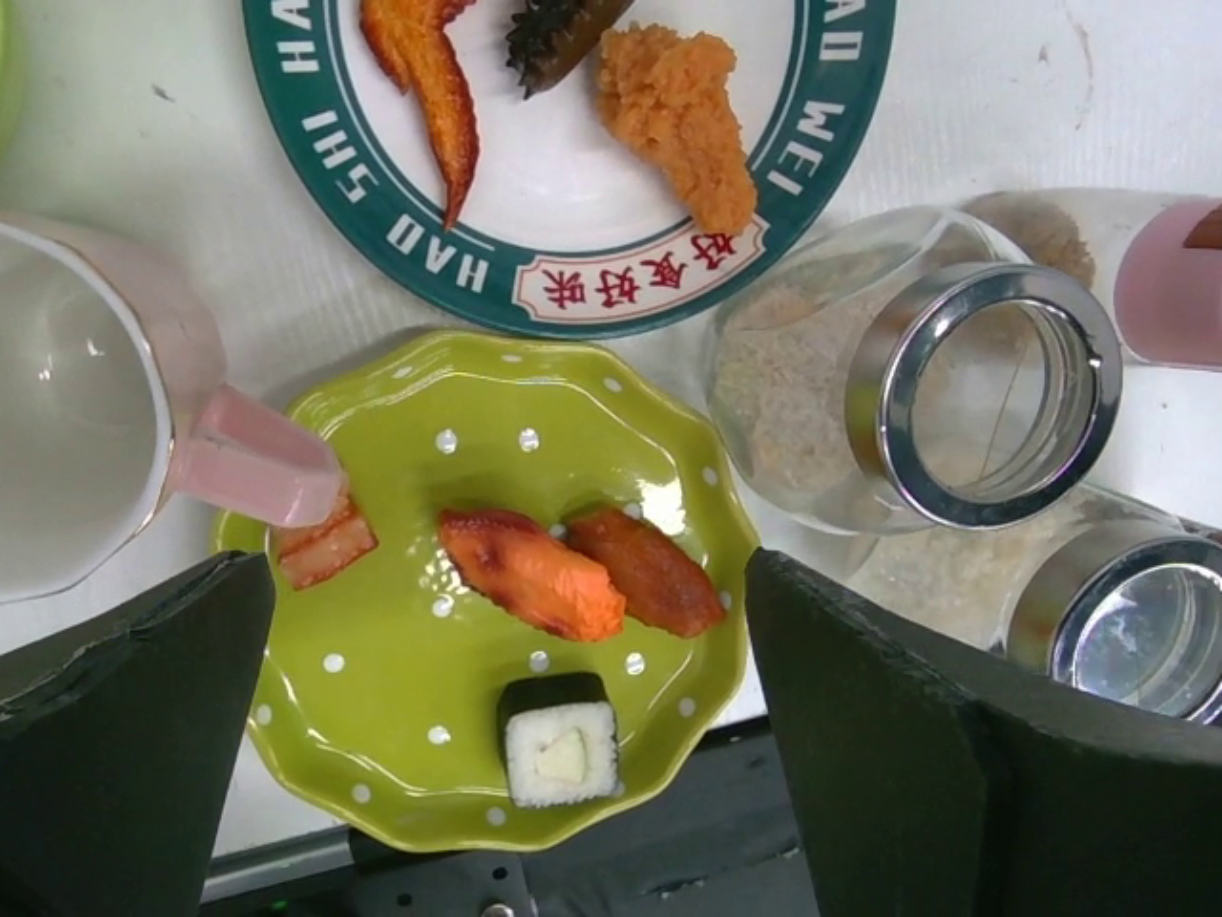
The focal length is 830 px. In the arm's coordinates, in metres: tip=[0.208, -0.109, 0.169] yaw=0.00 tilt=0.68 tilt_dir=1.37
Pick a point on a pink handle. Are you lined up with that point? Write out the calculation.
Pink handle: pixel (256, 463)
Spot straight below the gripper: (446, 432)
Error right in the image ≈ -0.050 m
Error up in the image ≈ 0.010 m (measured in the arm's xy plane; from this camera angle, the point appears below the landing spot)
Image right, in the arm's axes = (cos(yaw), sin(yaw)) = (cos(0.00), sin(0.00)) = (1.000, 0.000)
Image up, in the arm's axes = (-sin(yaw), cos(yaw)) = (0.000, 1.000)
Move = error right × image right + error up × image up = -0.050 × (1.000, 0.000) + 0.010 × (0.000, 1.000) = (-0.050, 0.010) m
Target = tip + move = (0.208, -0.109) + (-0.050, 0.010) = (0.158, -0.099) m
Length of the move = √((-0.050)² + 0.010²) = 0.051 m
Lined up (within 0.02 m)? 0.051 ≥ 0.02, so no
